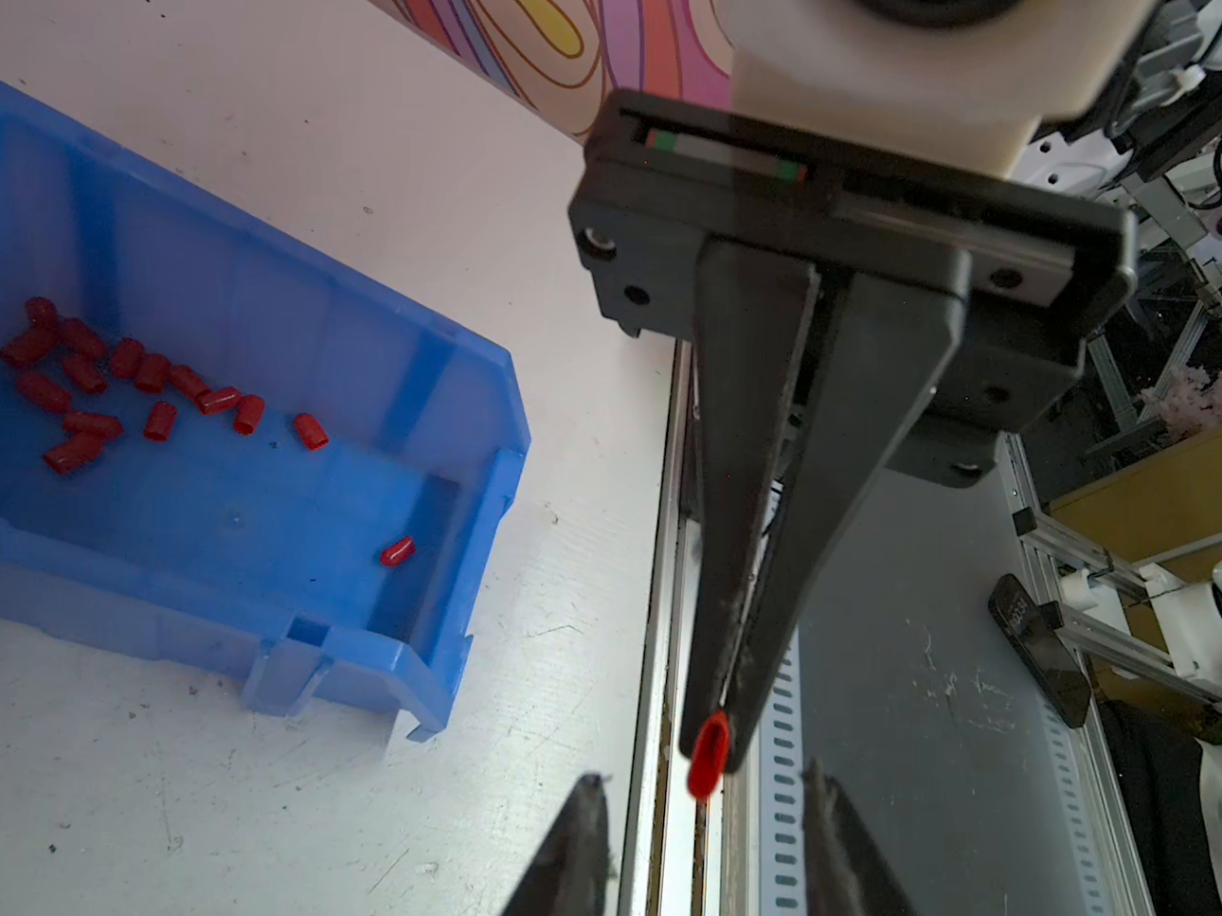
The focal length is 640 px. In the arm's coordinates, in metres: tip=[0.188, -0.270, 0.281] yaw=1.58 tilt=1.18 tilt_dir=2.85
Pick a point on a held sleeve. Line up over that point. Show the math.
Held sleeve: pixel (708, 762)
Where the gripper would land: (343, 893)
Error right in the image: about 0.004 m
Error up in the image: about 0.007 m
Image right, in the arm's axes = (cos(yaw), sin(yaw)) = (cos(1.58), sin(1.58)) = (-0.009, 1.000)
Image up, in the arm's axes = (-sin(yaw), cos(yaw)) = (-1.000, -0.009)
Move = error right * image right + error up * image up = 0.004 * (-0.009, 1.000) + 0.007 * (-1.000, -0.009) = (-0.007, 0.004) m
Goal = tip + move = (0.188, -0.270) + (-0.007, 0.004) = (0.181, -0.266) m
Length of the move = sqrt((-0.007)^2 + 0.004^2) = 0.008 m
Lined up already (within 0.02 m)? 0.008 < 0.02, so yes
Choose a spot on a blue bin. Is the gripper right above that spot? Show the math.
Blue bin: pixel (186, 521)
Where the gripper would land: (343, 893)
Error right in the image: about -0.110 m
Error up in the image: about 0.134 m
Image right, in the arm's axes = (cos(yaw), sin(yaw)) = (cos(1.58), sin(1.58)) = (-0.009, 1.000)
Image up, in the arm's axes = (-sin(yaw), cos(yaw)) = (-1.000, -0.009)
Move = error right * image right + error up * image up = -0.110 * (-0.009, 1.000) + 0.134 * (-1.000, -0.009) = (-0.133, -0.111) m
Goal = tip + move = (0.188, -0.270) + (-0.133, -0.111) = (0.055, -0.381) m
Length of the move = sqrt((-0.133)^2 + (-0.111)^2) = 0.173 m
Lined up (within 0.02 m)? 0.173 >= 0.02, so no
